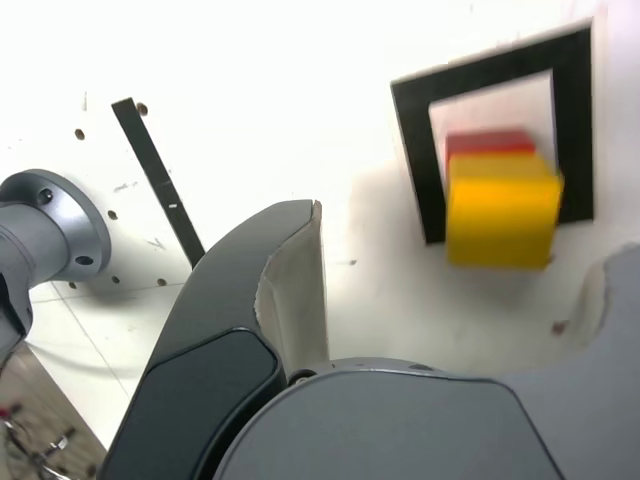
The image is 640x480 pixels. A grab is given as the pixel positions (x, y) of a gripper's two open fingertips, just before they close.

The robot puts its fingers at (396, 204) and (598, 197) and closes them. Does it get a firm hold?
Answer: Yes

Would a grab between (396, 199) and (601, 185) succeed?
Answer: Yes

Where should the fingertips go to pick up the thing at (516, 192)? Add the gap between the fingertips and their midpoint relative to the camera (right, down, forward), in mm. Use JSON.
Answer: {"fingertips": [[421, 198], [567, 198]], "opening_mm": 64, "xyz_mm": [82, -20, 183]}

